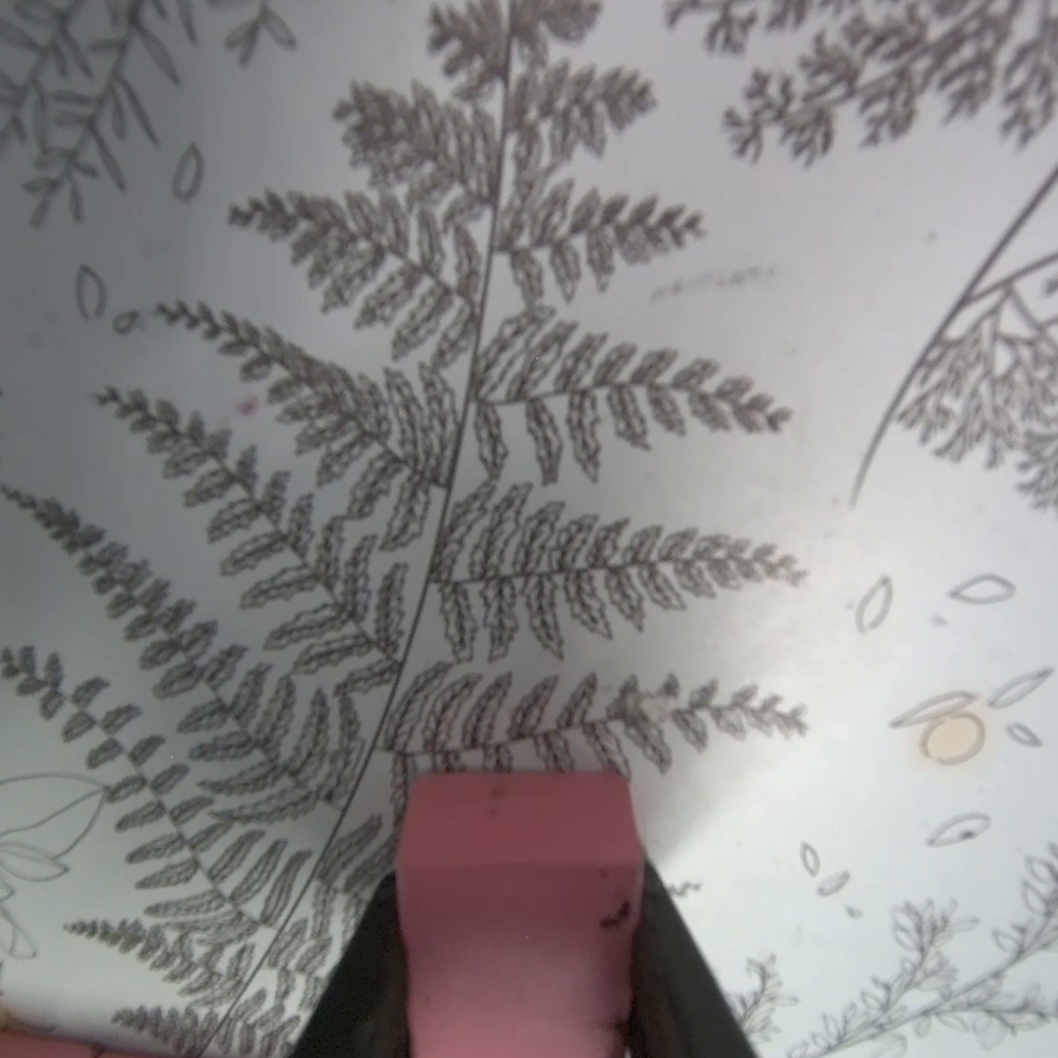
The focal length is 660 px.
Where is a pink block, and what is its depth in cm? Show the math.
Position in the image: (519, 852)
Opposite edges: (405, 944), (632, 944)
Size in the image = 632 - 405 = 227 px
Actual size ≈ 2.7 cm
Distance from the camera = focal length · actual size / size in the image = 660 · 2.7 / 227 = 7.9 cm
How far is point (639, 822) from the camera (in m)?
0.093
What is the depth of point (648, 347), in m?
0.072
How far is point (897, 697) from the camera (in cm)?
8.4
